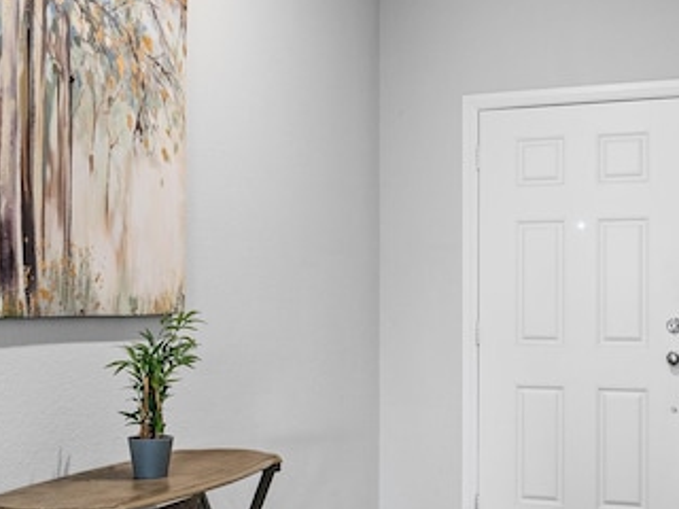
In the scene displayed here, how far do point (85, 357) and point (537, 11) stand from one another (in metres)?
2.79

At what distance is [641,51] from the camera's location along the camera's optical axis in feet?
15.1

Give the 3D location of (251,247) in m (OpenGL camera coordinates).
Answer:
(-0.29, 0.02, -3.70)

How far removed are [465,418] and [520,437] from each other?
0.81ft

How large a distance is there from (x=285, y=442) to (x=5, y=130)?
189cm

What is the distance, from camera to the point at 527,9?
4.80 meters

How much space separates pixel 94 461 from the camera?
2801 millimetres

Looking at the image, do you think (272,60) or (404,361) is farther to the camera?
(404,361)

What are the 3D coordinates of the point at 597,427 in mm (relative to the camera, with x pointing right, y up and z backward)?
(1064, -715, -4630)

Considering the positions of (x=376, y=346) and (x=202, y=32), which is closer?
(x=202, y=32)

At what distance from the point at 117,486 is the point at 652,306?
2.77 metres

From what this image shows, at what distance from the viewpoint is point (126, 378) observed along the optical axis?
2.95m

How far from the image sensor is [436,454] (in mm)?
4884

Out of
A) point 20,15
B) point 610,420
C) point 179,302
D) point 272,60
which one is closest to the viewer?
point 20,15

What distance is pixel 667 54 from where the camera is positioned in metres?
4.57

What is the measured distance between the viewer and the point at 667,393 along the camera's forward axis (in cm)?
453

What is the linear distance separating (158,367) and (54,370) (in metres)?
0.25

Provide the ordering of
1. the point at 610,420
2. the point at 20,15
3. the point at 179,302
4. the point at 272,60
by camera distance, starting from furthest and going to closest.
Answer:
1. the point at 610,420
2. the point at 272,60
3. the point at 179,302
4. the point at 20,15

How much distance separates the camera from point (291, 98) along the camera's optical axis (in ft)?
13.3

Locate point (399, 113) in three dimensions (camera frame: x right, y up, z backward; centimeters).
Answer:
(27, 62, -498)

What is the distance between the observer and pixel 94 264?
2.74m

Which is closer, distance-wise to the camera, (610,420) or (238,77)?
(238,77)

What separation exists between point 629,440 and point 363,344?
45.6 inches
